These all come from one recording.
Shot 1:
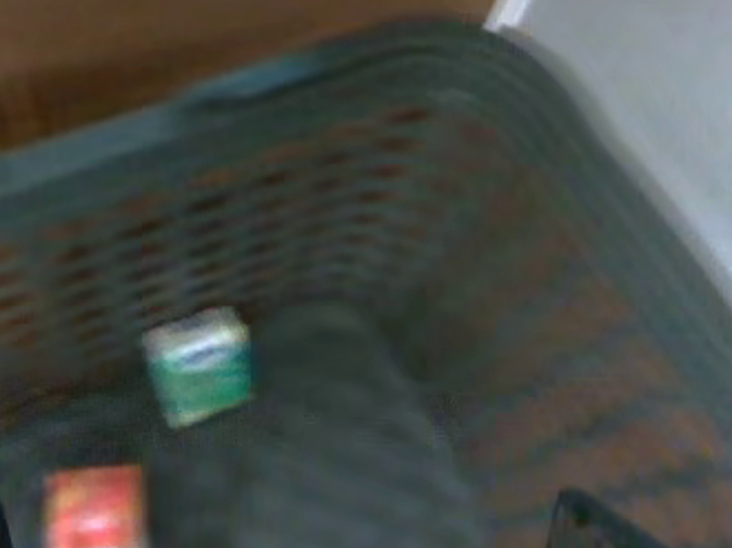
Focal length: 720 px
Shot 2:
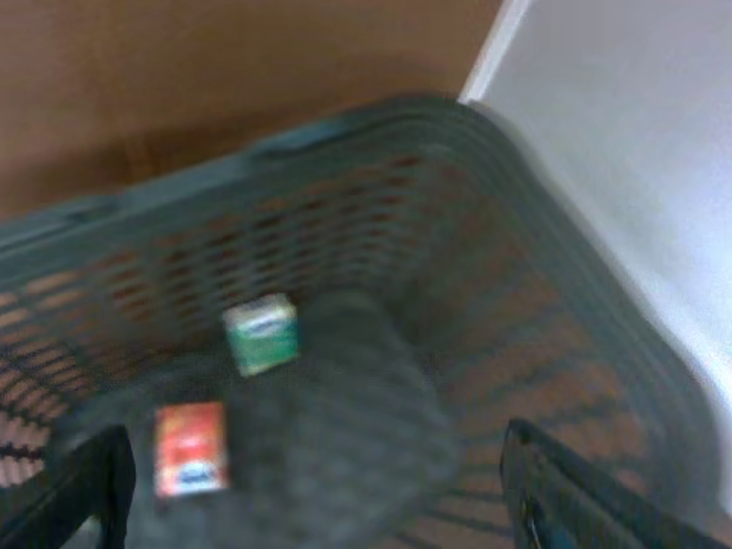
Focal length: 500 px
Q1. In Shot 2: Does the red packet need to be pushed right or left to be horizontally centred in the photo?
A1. Right

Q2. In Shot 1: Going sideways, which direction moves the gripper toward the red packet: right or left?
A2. Left

